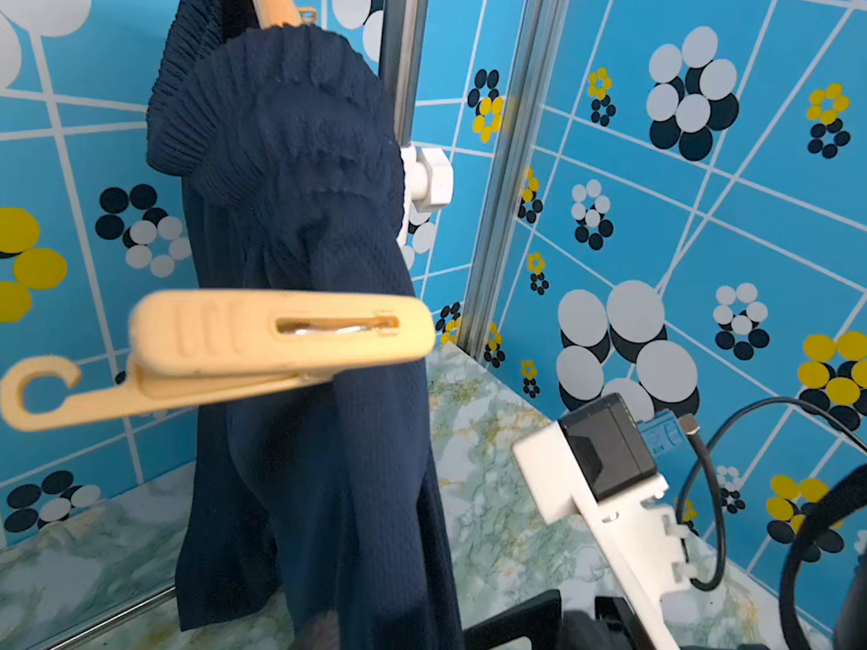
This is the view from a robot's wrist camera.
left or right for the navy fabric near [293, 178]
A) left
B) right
A)
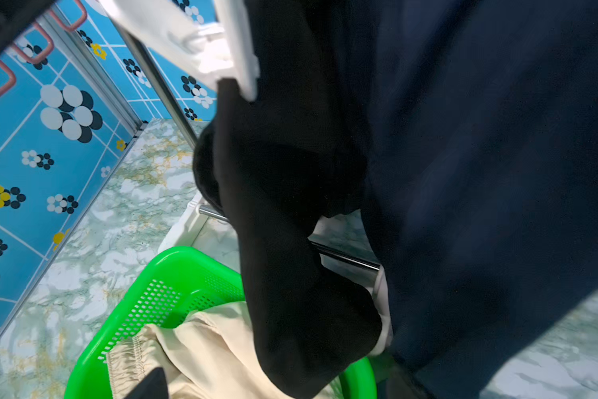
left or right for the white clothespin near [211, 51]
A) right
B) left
B)
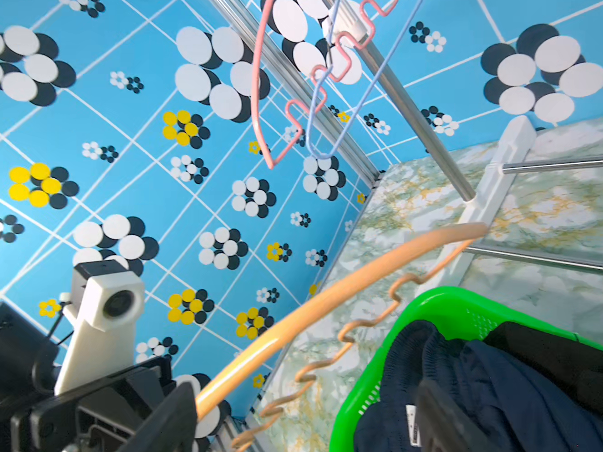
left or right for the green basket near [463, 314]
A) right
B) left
A)
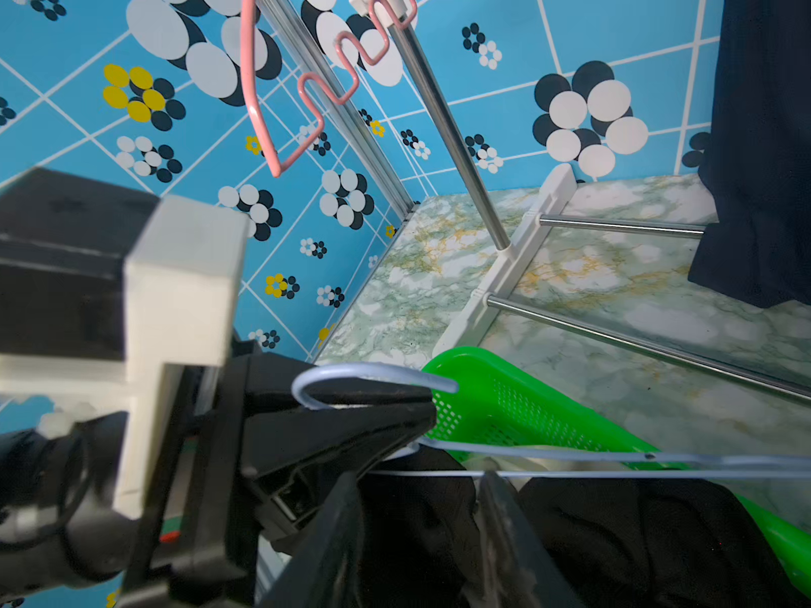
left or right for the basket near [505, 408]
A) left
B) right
B)
